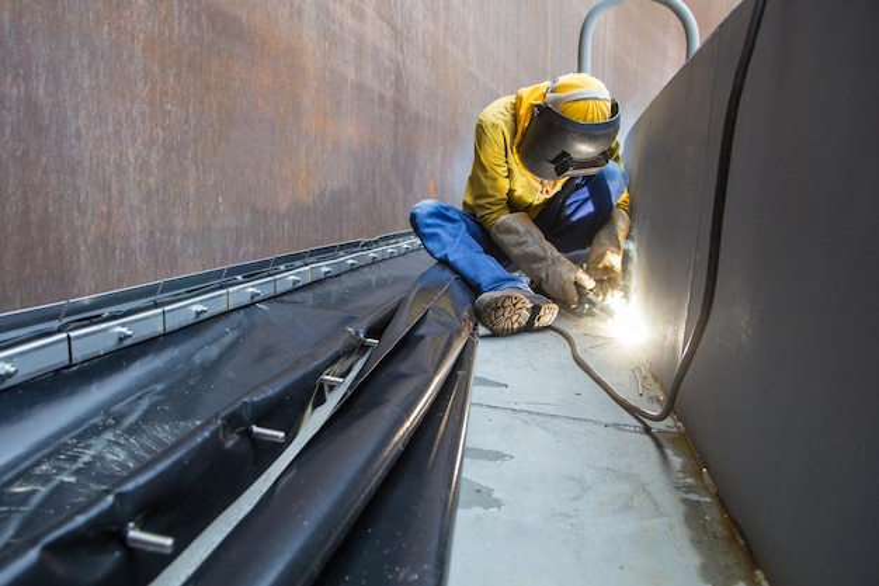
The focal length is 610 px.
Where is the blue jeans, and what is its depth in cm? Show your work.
Position in the image: (552, 219)
Endpoints: (431, 253), (625, 189)
Span in the image = √((625 − 431)² + (253 − 189)²) = 204 px
True span ≈ 67.4 cm
Depth = focal length × true span / span in the image = 610 × 67.4 / 204 = 201.5 cm
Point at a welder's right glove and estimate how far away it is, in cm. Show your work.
Position in the image: (539, 259)
Endpoints: (499, 219), (579, 297)
Span in the image = √((579 − 499)² + (297 − 219)²) = 112 px
True span ≈ 34.2 cm
Depth = focal length × true span / span in the image = 610 × 34.2 / 112 = 186.3 cm
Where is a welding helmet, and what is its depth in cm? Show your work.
Position in the image: (567, 137)
Endpoints: (524, 165), (617, 103)
Span in the image = √((617 − 524)² + (165 − 103)²) = 112 px
True span ≈ 30.3 cm
Depth = focal length × true span / span in the image = 610 × 30.3 / 112 = 165.0 cm
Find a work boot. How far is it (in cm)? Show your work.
Position in the image: (514, 311)
Endpoints: (476, 309), (558, 312)
Span in the image = √((558 − 476)² + (312 − 309)²) = 82 px
True span ≈ 21.1 cm
Depth = focal length × true span / span in the image = 610 × 21.1 / 82 = 157.0 cm
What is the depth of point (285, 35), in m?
1.58
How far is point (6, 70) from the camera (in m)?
1.00
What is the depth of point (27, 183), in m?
1.04
